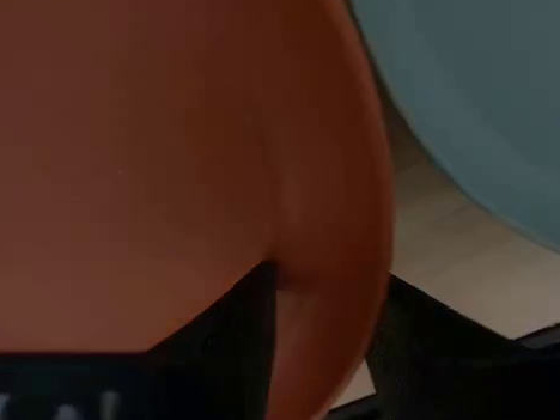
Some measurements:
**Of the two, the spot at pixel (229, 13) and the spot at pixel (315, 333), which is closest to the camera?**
The spot at pixel (229, 13)

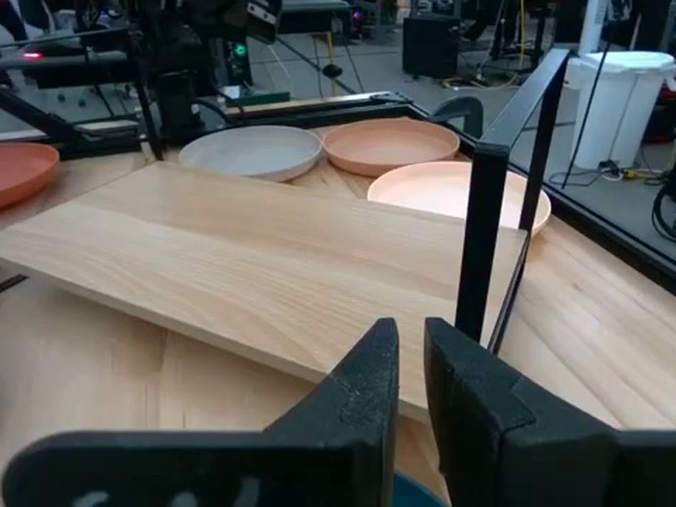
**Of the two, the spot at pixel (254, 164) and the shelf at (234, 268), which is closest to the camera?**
The shelf at (234, 268)

